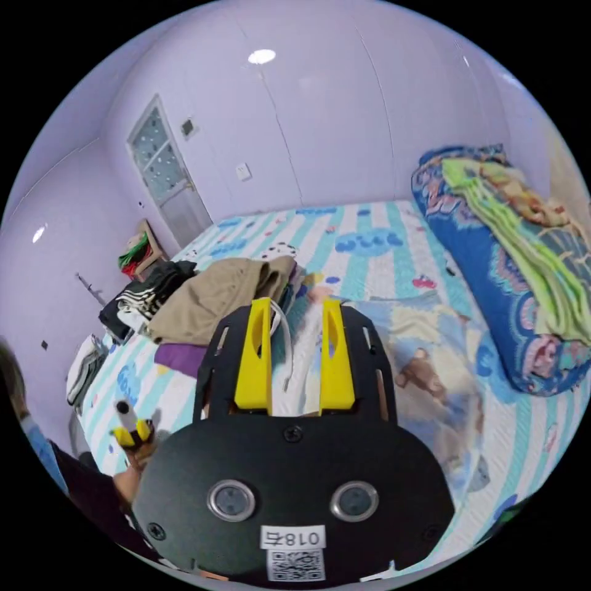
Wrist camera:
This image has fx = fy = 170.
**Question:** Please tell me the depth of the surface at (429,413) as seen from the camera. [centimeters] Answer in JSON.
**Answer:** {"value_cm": 15.3}

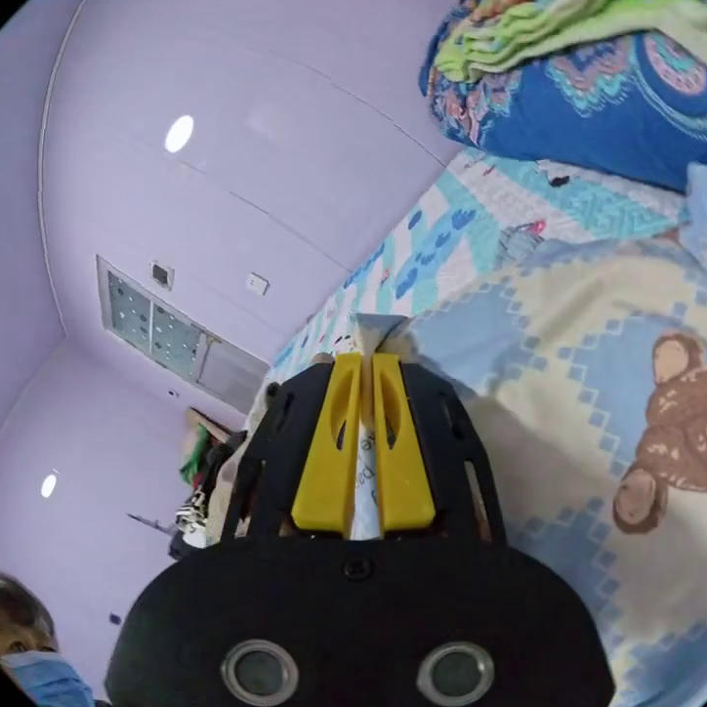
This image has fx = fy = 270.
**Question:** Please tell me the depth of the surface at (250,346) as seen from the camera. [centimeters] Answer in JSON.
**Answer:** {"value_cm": 161.3}

